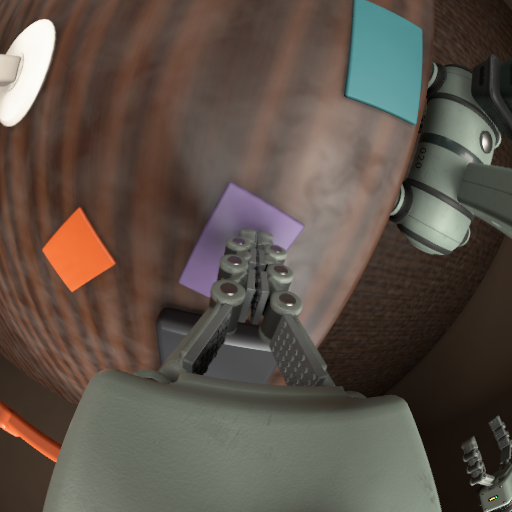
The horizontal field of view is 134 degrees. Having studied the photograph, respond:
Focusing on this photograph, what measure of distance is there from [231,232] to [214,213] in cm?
1.9

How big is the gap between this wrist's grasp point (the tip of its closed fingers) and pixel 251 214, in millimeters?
28

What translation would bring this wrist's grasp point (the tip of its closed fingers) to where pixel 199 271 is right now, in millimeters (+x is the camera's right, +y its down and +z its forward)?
(-45, 14, 28)

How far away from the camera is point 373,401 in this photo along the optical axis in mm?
42

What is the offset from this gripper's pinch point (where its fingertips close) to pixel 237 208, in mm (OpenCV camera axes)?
(-11, -32, 2)

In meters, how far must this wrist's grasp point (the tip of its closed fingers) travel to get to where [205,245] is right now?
0.041

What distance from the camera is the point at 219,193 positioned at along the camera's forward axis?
152 mm

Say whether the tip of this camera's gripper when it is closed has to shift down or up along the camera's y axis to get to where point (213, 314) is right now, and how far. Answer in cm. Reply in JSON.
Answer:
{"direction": "down", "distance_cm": 2.3}

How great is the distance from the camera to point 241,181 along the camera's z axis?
0.147m

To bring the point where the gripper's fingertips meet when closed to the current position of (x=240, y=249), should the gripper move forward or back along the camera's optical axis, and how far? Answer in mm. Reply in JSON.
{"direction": "back", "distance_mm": 22}

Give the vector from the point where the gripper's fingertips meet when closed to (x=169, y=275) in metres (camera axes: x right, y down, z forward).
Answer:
(-0.076, 0.019, 0.036)

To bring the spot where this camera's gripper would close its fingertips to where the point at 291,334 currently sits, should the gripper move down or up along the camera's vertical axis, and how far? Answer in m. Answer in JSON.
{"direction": "down", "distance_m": 0.032}

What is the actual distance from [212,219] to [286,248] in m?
0.060

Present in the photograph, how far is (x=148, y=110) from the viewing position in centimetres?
11.9

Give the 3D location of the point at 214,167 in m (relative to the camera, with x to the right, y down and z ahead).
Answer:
(-0.029, -0.062, 0.142)

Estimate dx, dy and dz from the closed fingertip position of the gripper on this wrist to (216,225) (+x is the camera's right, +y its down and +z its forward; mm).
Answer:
(-27, -21, 9)

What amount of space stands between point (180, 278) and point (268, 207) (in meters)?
0.096

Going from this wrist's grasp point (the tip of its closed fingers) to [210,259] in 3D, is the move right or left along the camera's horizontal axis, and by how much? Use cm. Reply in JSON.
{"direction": "left", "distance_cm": 3.5}

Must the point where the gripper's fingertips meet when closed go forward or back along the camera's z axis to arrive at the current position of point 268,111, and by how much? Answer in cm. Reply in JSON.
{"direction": "back", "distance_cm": 2.6}

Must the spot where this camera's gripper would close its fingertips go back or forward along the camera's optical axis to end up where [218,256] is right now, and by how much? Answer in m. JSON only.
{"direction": "forward", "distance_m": 0.021}
